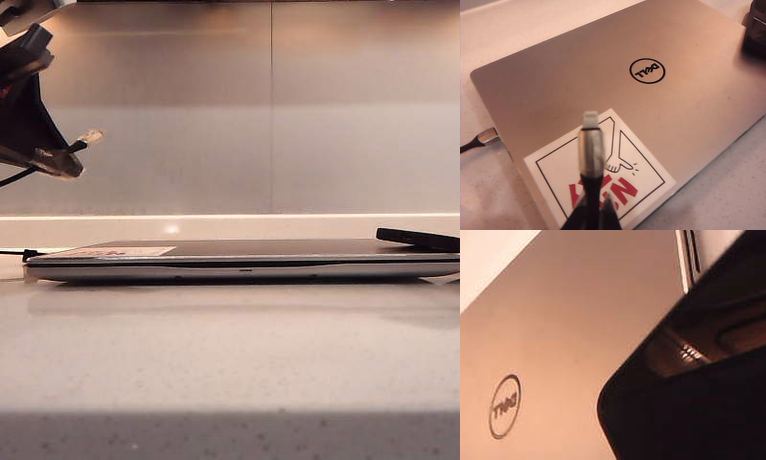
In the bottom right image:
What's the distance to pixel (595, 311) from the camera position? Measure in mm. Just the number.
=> 278
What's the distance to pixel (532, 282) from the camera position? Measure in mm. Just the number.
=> 351
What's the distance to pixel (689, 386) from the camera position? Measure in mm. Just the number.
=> 197
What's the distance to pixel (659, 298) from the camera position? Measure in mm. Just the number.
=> 237
